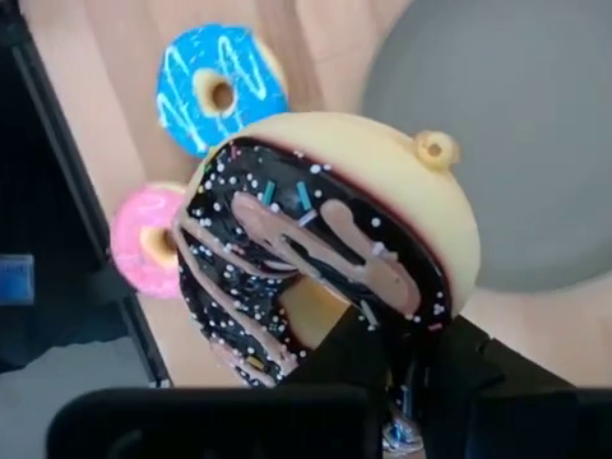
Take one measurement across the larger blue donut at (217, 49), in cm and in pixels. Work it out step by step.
True size ≈ 7.5 cm
Edges: (160, 114), (263, 56)
Size in pixels = √((263 − 160)² + (114 − 56)²) = 118 px
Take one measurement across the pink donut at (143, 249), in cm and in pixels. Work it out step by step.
True size ≈ 7.5 cm
Edges: (144, 292), (148, 185)
Size in pixels = √((148 − 144)² + (292 − 185)²) = 107 px
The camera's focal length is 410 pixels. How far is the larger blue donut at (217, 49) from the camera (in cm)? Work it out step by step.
Depth = focal length × true size ÷ size in pixels = 410 × 7.5 ÷ 118 = 26.1 cm
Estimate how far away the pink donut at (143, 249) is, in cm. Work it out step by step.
Depth = focal length × true size ÷ size in pixels = 410 × 7.5 ÷ 107 = 28.7 cm
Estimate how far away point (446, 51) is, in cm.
24.6
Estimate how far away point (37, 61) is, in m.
0.289
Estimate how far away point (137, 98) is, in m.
0.284
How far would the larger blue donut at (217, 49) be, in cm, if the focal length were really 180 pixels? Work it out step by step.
Depth = focal length × true size ÷ size in pixels = 180 × 7.5 ÷ 118 = 11.4 cm
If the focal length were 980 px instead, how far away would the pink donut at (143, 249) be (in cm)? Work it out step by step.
Depth = focal length × true size ÷ size in pixels = 980 × 7.5 ÷ 107 = 68.7 cm
